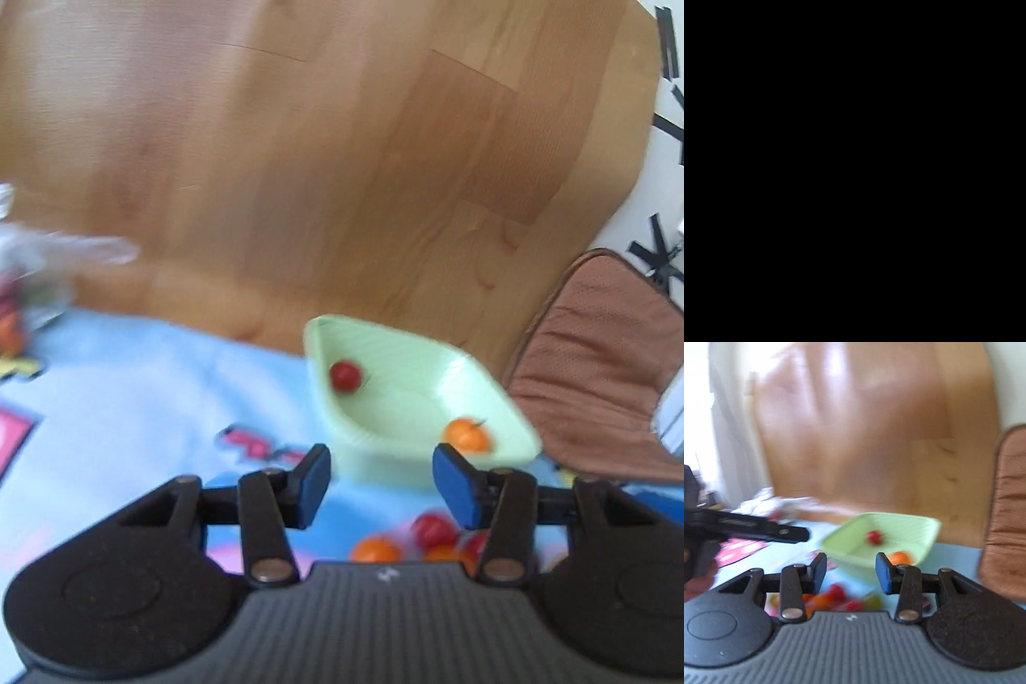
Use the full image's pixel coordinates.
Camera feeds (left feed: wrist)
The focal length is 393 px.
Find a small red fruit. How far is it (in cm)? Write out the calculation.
Position in the image: (345, 376)
Edge pixels: (345, 360), (345, 393)
Span in the image = 393 - 360 = 33 px
Real span ~ 2.9 cm
Depth = focal length * real span / span in the image = 393 * 2.9 / 33 = 34.5 cm
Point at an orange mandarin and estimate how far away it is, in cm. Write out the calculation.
Position in the image: (466, 436)
Edge pixels: (442, 434), (492, 439)
Span in the image = sqrt((492 - 442)**2 + (439 - 434)**2) = 50 px
Real span ~ 4.1 cm
Depth = focal length * real span / span in the image = 393 * 4.1 / 50 = 32.2 cm
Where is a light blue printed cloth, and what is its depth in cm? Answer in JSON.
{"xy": [131, 389], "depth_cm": 23.5}
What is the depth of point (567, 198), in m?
0.352
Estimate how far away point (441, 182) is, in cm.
33.2
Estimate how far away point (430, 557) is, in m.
0.202
